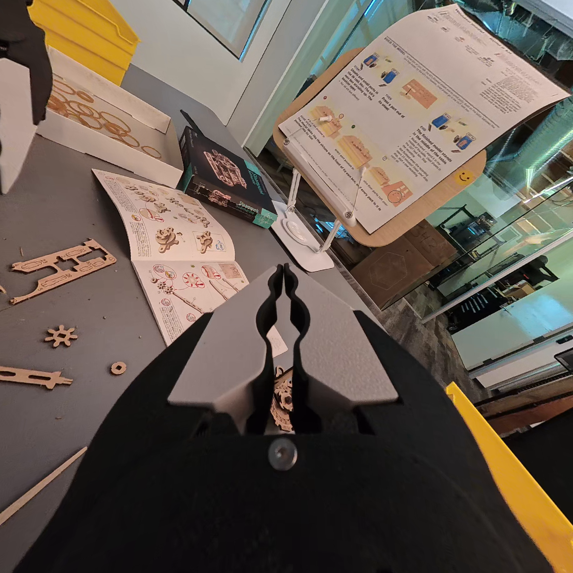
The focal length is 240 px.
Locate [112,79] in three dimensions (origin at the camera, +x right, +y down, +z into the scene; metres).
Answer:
(-0.296, -0.351, 0.407)

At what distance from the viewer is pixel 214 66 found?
2679 millimetres

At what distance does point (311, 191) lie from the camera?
432.3 centimetres

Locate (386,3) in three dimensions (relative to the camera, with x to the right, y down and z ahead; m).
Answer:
(1.384, -3.913, 3.323)

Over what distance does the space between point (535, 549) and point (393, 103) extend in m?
0.538

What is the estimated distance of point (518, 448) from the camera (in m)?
0.563

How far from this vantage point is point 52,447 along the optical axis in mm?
140

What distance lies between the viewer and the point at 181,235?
297mm

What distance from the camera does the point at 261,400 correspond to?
3.02 inches

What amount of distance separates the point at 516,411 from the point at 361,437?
2.887m

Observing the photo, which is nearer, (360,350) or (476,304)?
(360,350)

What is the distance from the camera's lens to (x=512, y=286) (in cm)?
402.3

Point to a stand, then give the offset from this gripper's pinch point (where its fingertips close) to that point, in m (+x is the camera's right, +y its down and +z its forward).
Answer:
(468, 166), offset (0.289, -0.176, 0.226)

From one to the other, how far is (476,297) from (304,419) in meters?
5.321

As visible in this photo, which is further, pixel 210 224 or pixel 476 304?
pixel 476 304

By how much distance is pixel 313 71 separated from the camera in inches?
132.58

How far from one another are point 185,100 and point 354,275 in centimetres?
250.7

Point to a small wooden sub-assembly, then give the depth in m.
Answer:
[283,400], 0.237 m

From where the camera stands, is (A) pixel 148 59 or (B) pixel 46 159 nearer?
(B) pixel 46 159
